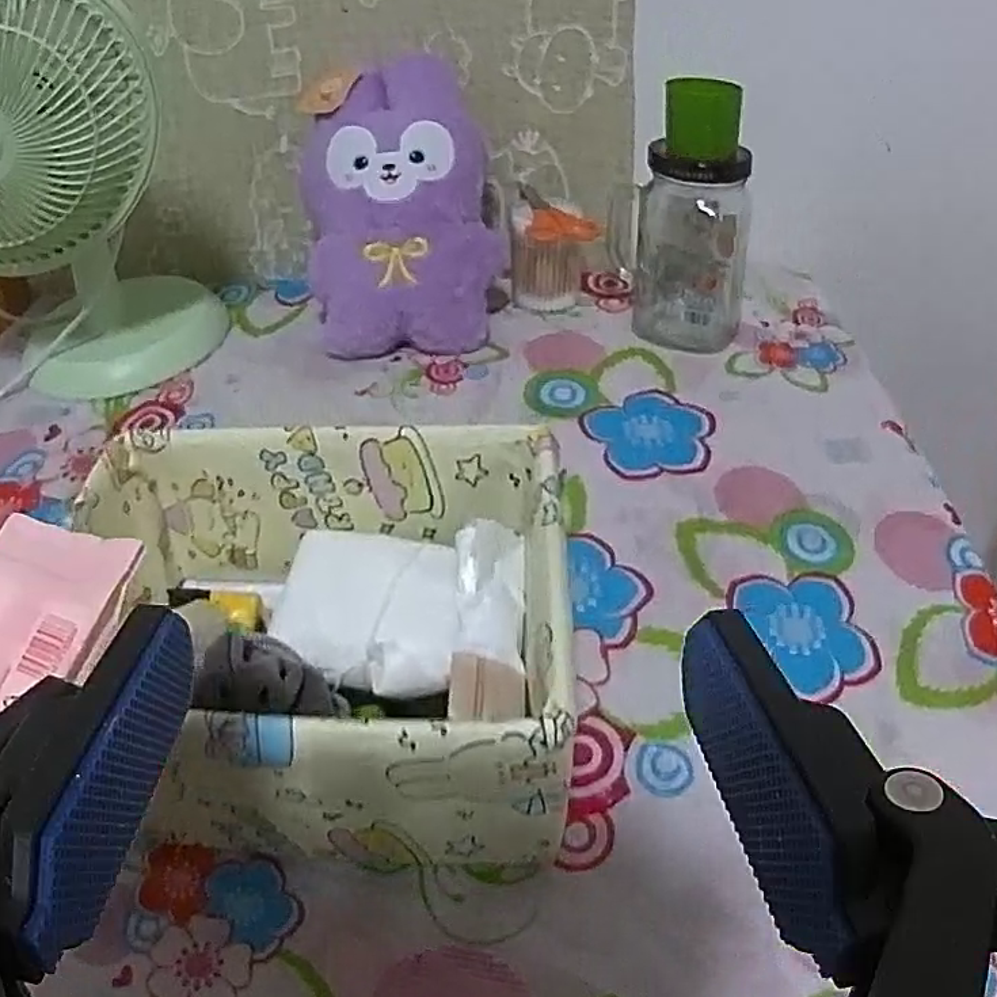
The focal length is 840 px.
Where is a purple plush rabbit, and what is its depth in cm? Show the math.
Position in the image: (392, 170)
Edge pixels: (310, 213), (480, 200)
Size in pixels = √((480 − 310)² + (213 − 200)²) = 170 px
True size ≈ 12.1 cm
Distance = focal length × true size ÷ size in pixels = 840 × 12.1 ÷ 170 = 59.8 cm
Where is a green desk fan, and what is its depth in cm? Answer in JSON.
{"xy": [2, 96], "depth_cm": 41.4}
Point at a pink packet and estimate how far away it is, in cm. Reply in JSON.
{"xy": [38, 604], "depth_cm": 14.1}
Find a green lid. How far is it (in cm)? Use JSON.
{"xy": [701, 102], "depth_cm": 48.8}
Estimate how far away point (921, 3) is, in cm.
53.8
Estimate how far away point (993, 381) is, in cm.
72.2
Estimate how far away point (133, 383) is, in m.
0.577
